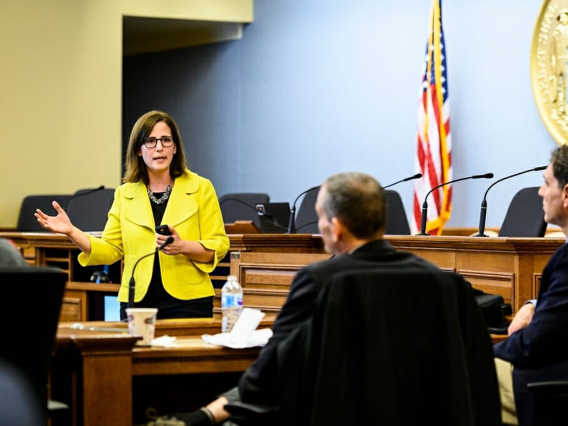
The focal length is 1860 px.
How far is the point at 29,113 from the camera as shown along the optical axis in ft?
60.1

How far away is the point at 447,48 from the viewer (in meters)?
15.6

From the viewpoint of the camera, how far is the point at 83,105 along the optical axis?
1870 centimetres

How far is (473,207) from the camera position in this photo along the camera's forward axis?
1509 cm

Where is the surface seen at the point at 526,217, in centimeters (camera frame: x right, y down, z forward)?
(141, 2, 1082)

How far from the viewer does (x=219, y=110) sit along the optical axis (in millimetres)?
19958

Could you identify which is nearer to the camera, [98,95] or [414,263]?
[414,263]

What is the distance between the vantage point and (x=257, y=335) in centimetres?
565

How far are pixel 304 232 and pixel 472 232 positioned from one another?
153 cm

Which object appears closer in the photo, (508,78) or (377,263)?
(377,263)

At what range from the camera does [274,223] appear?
11.6 metres

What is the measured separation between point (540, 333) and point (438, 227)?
9313 mm

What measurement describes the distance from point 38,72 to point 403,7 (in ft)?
13.2

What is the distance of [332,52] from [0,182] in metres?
3.43

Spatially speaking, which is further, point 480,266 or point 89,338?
point 480,266

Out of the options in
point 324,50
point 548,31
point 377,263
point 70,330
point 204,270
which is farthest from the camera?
point 324,50

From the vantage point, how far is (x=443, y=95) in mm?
14930

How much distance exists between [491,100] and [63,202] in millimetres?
4180

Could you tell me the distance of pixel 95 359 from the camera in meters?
5.07

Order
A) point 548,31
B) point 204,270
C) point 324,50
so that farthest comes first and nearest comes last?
point 324,50
point 548,31
point 204,270

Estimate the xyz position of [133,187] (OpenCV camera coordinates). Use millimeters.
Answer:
(-591, -99, 7316)

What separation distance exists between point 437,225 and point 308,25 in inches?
164

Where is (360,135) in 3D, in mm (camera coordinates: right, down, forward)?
(697, -711, 17012)
